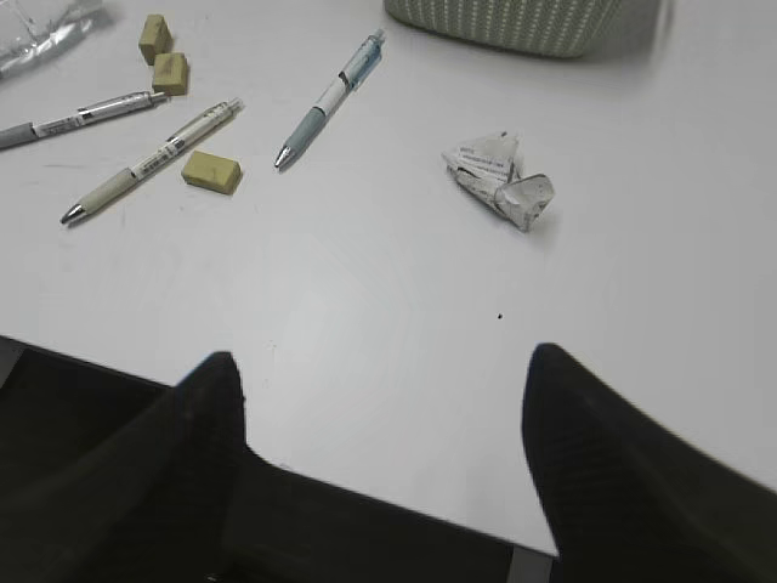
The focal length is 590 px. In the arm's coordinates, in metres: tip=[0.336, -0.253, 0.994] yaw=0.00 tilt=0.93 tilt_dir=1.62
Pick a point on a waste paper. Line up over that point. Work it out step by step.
Waste paper: pixel (499, 180)
Where the gripper would land: (403, 519)
Error right in the image ~ 0.067 m
Error up in the image ~ 0.197 m
Image right, in the arm's axes = (cos(yaw), sin(yaw)) = (cos(0.00), sin(0.00)) = (1.000, 0.000)
Image up, in the arm's axes = (-sin(yaw), cos(yaw)) = (0.000, 1.000)
Move = error right * image right + error up * image up = 0.067 * (1.000, 0.000) + 0.197 * (0.000, 1.000) = (0.067, 0.197) m
Goal = tip + move = (0.336, -0.253) + (0.067, 0.197) = (0.403, -0.056) m
Length of the move = sqrt(0.067**2 + 0.197**2) = 0.208 m
Already lined up (within 0.02 m)? 0.208 >= 0.02, so no
